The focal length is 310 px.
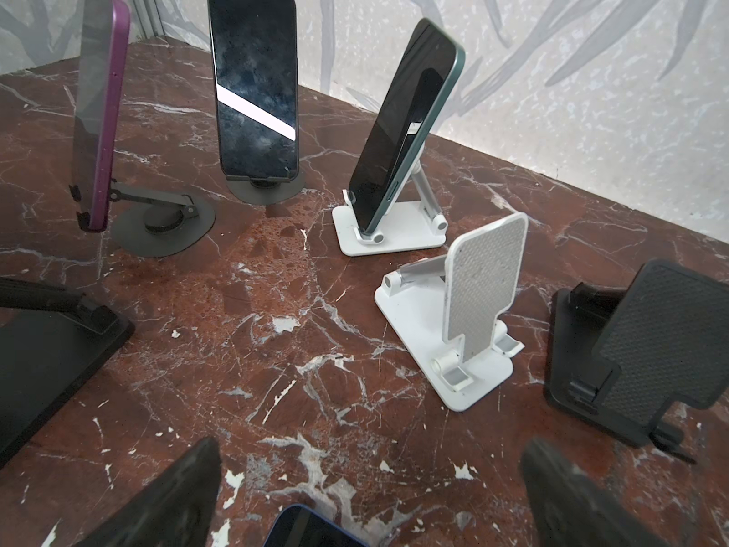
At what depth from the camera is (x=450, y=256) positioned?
0.162m

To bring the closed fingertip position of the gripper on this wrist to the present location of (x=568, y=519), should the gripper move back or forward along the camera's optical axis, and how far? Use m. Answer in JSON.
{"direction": "back", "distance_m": 0.021}

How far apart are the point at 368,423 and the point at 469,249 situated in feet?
0.410

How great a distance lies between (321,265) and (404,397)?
13.0 centimetres

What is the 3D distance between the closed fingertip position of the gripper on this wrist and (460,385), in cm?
11.6

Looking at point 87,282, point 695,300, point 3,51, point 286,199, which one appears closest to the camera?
point 695,300

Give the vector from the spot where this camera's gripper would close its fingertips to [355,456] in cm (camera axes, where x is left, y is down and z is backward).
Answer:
(0.8, 5.6, -9.8)

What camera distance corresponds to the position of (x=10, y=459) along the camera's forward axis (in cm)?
17.4

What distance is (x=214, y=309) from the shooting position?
24.5cm

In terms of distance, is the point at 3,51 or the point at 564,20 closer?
the point at 564,20

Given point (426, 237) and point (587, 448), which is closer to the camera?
point (587, 448)

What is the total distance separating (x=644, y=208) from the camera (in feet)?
1.428

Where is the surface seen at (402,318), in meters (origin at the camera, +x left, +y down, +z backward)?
(-0.030, 0.034, -0.249)

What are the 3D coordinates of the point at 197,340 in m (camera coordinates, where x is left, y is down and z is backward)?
(0.123, 0.046, -0.229)

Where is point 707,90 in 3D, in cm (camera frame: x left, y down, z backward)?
(-38.7, -19.3, -34.3)

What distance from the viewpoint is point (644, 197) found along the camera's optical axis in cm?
42.8

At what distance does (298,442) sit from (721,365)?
0.254 m

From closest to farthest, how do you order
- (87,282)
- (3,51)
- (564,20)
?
1. (87,282)
2. (564,20)
3. (3,51)

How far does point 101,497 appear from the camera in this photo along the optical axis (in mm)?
168

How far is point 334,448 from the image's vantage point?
0.638 ft

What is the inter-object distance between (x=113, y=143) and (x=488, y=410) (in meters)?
0.308

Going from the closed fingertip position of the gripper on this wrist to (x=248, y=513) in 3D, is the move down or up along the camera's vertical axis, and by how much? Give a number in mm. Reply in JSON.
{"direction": "down", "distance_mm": 72}

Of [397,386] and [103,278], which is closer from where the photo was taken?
[397,386]

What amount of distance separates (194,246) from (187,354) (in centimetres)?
10.2

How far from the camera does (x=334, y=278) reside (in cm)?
27.7

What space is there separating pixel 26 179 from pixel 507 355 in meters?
0.470

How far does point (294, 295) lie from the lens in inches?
10.29
